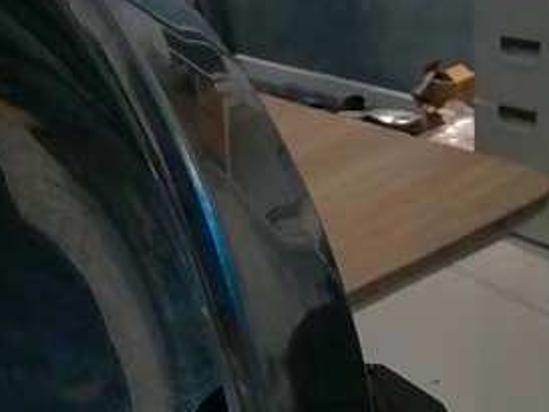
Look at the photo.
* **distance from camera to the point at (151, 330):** 4.4 in
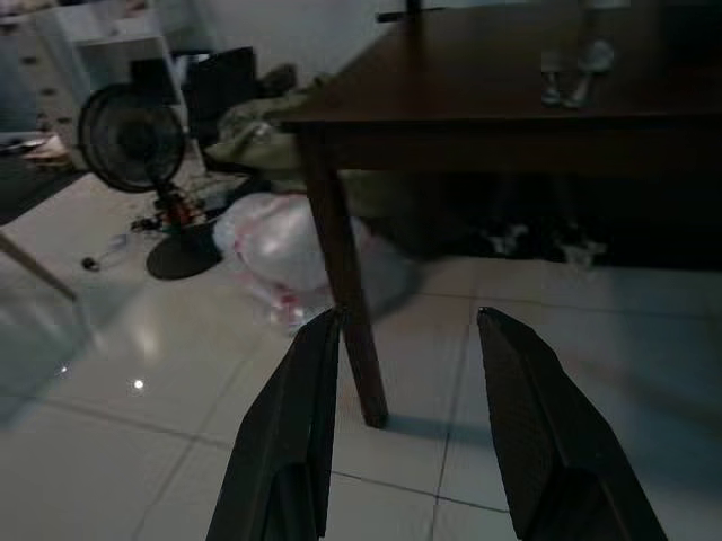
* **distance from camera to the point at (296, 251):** 42.5 in
